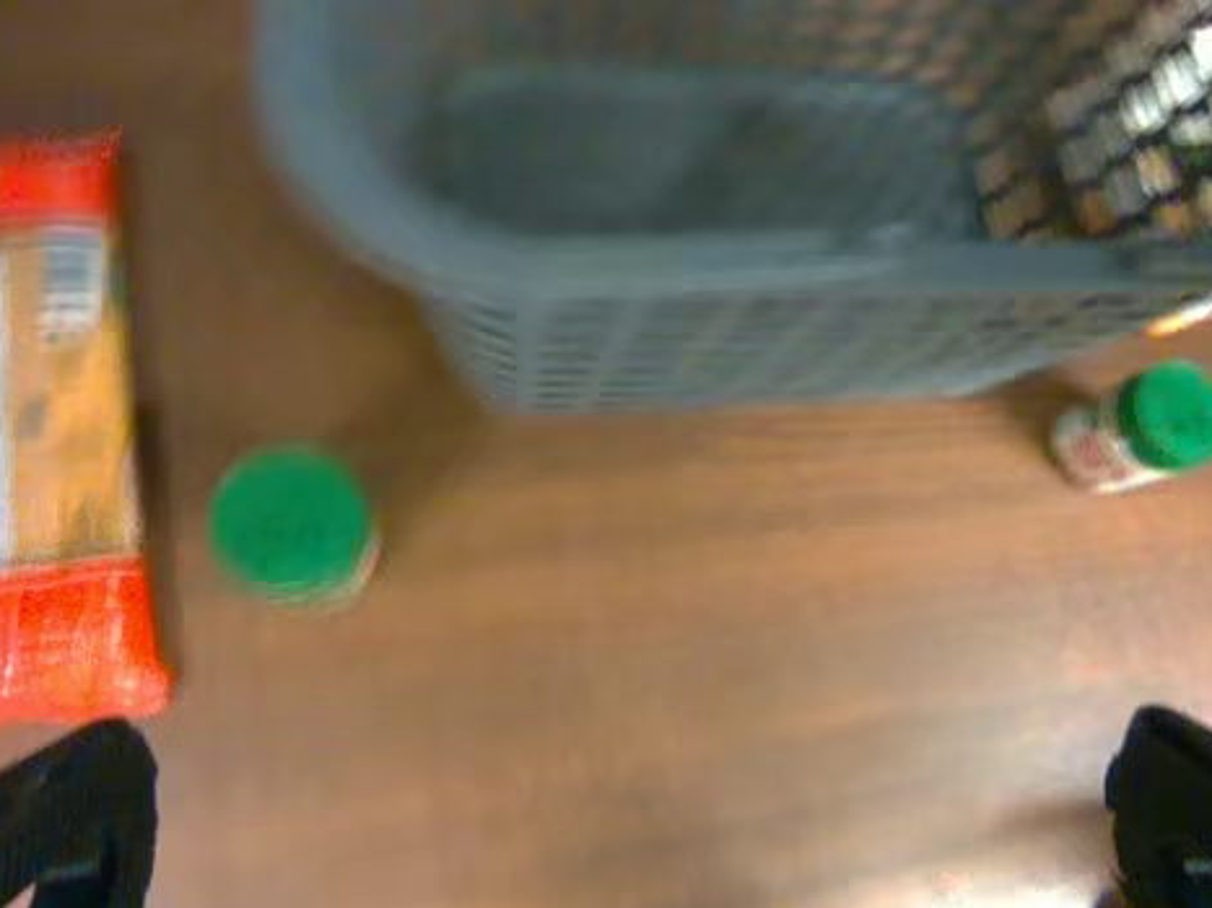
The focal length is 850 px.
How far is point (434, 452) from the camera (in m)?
0.483
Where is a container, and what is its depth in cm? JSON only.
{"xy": [715, 203], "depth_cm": 53.0}
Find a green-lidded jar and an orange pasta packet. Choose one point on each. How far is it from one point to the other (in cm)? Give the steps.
Green-lidded jar: pixel (294, 530), depth ~ 37.8 cm
Orange pasta packet: pixel (45, 647), depth ~ 39.2 cm
Gap across the image ~ 13.7 cm
Depth gap = 39.2 - 37.8 = 1.4 cm
Distance = sqrt(gap across the image**2 + depth gap**2) = sqrt(13.7**2 + 1.4**2) = 13.8 cm
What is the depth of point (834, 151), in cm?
56.0
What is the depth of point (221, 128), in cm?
50.1
